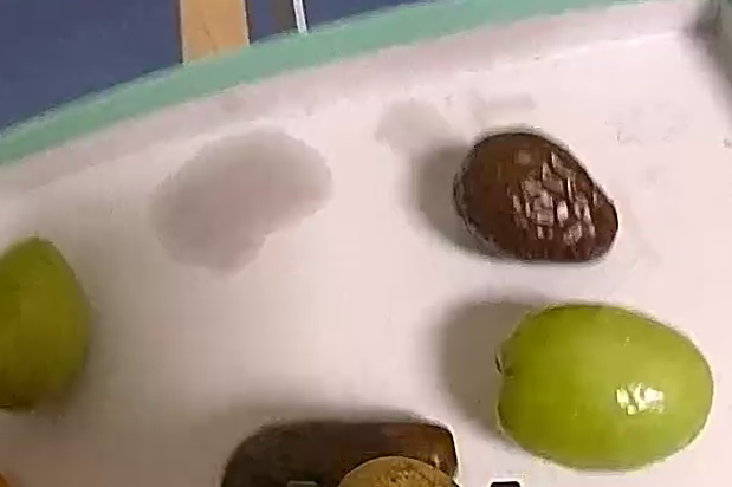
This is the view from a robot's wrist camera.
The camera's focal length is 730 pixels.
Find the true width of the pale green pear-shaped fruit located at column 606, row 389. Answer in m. It measures about 0.048 m.
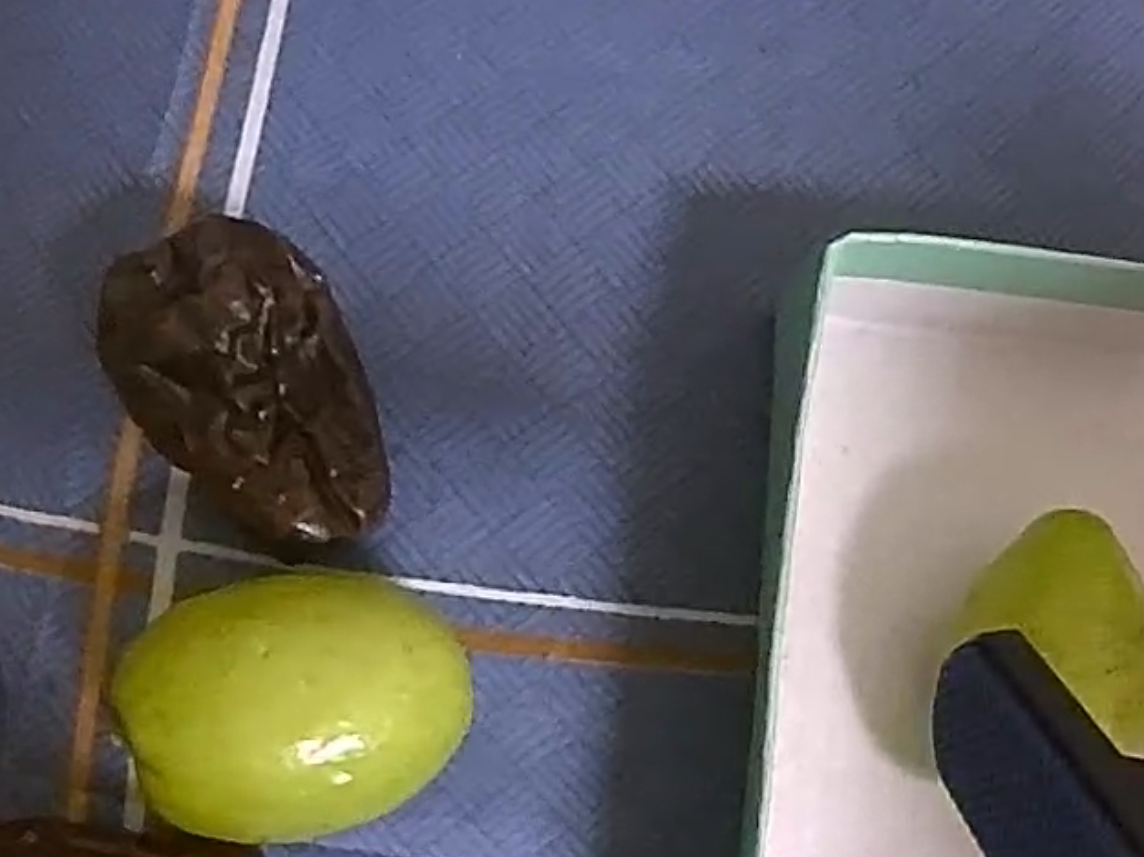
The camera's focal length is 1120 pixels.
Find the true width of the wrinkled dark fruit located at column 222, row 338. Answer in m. It measures about 0.035 m.
